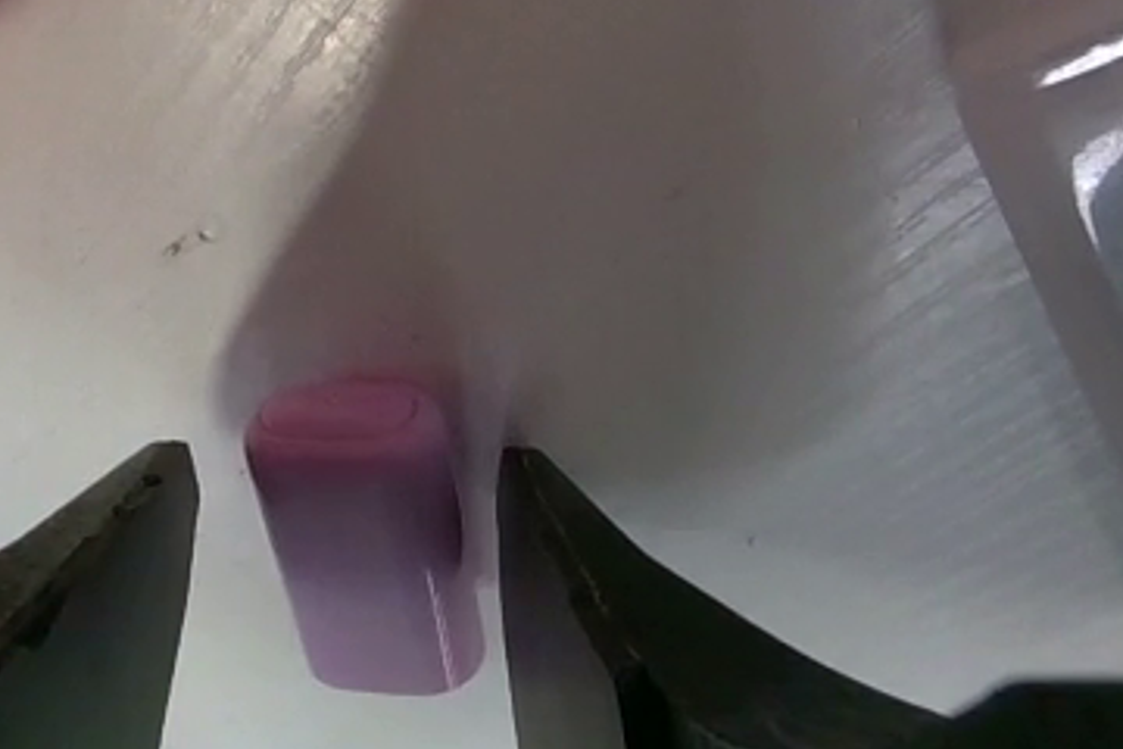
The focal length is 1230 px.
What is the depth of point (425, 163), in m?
0.13
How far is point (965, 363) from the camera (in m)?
0.12
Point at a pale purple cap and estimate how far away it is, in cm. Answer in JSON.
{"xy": [350, 457], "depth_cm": 13.8}
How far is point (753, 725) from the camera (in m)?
0.07
